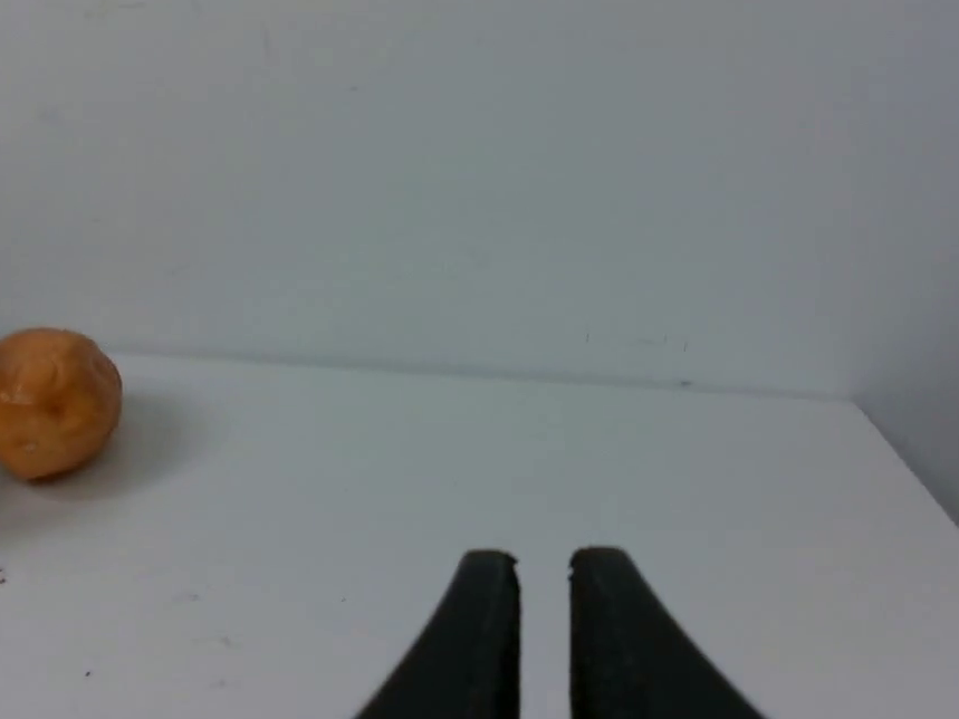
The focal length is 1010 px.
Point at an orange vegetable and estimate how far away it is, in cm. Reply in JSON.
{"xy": [49, 380], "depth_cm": 43.6}
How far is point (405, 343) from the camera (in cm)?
60.2
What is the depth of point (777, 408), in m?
0.621
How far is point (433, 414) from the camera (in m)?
0.561
